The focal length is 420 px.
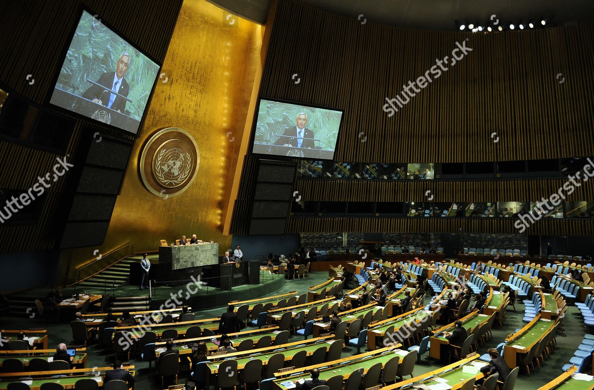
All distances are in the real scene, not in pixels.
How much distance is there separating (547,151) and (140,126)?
63.4 feet

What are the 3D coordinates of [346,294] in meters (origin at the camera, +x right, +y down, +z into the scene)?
(1.64, 3.32, 13.86)

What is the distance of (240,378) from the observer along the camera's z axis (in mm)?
7180

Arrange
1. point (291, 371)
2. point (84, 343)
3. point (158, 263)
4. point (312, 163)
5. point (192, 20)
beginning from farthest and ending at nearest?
point (312, 163), point (192, 20), point (158, 263), point (84, 343), point (291, 371)

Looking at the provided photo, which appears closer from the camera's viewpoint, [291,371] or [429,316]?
[291,371]

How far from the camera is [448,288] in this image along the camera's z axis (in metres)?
14.6

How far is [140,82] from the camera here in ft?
44.5

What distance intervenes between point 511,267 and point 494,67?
10.4 m

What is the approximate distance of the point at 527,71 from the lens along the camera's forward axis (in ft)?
69.7

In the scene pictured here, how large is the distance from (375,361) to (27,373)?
5.62 meters

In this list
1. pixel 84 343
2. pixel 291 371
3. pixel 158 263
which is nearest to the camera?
pixel 291 371

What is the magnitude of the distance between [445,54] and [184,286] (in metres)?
17.5

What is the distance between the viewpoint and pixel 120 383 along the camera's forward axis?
6.13 metres

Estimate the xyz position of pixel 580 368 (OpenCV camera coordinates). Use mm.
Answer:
(5060, 3096, 7418)

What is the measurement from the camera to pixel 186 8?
1756cm

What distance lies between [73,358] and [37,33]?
741cm

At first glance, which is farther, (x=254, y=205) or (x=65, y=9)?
(x=254, y=205)

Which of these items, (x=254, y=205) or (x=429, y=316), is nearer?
(x=429, y=316)

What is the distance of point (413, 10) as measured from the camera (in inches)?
839

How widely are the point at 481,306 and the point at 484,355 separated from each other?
3.69 metres

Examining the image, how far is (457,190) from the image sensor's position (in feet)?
75.6

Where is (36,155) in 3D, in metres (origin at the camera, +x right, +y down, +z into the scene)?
(-6.98, -1.07, 11.13)

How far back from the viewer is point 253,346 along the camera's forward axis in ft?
27.6
